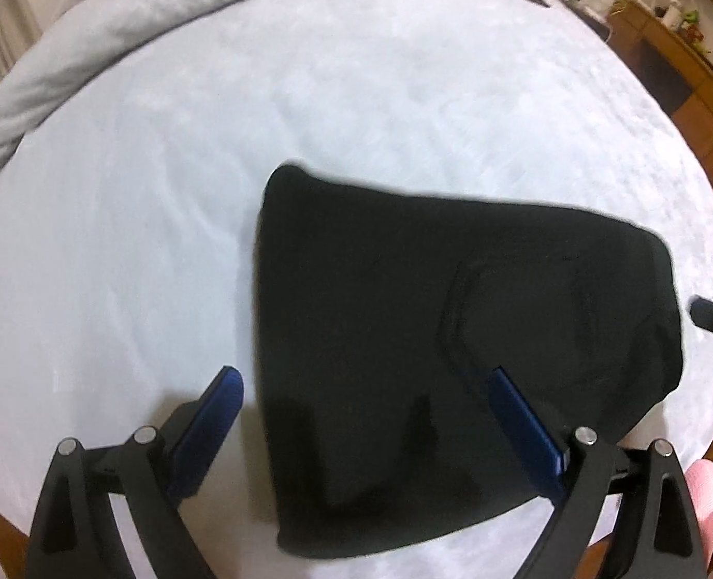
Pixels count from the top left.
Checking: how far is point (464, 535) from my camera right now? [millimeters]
It's about 141 mm away.
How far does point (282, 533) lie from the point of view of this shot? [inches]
The depth is 5.2 in.
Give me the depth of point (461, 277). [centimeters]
18.5 cm or so.
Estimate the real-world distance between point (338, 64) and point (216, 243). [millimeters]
Estimated: 246 mm.
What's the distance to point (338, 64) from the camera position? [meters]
Depth: 0.288 m.
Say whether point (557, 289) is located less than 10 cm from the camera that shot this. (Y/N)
N.
